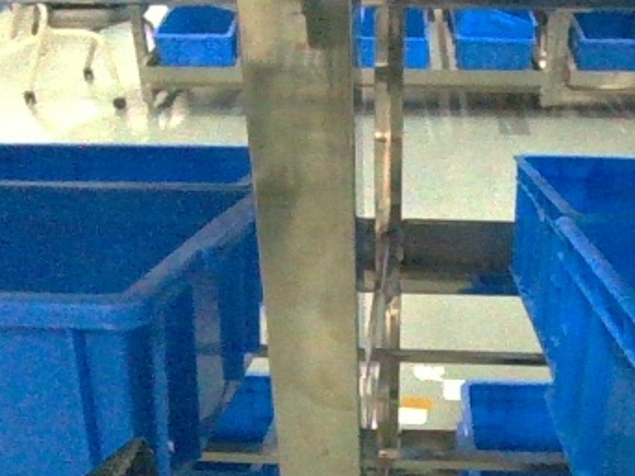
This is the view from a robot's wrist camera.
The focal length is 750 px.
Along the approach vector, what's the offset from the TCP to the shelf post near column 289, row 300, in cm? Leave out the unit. 17.9
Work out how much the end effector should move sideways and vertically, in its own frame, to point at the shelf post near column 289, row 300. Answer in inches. 2.2 to the left, then 3.2 down
